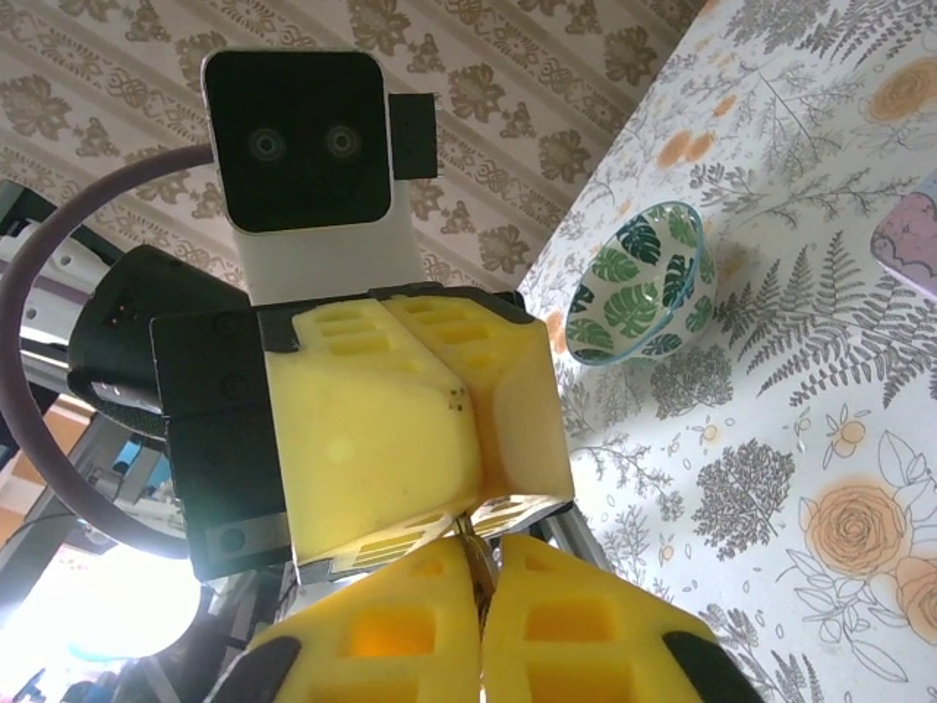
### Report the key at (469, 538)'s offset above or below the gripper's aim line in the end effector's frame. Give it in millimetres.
up by 9 millimetres

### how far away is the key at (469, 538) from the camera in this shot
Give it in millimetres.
about 87 millimetres

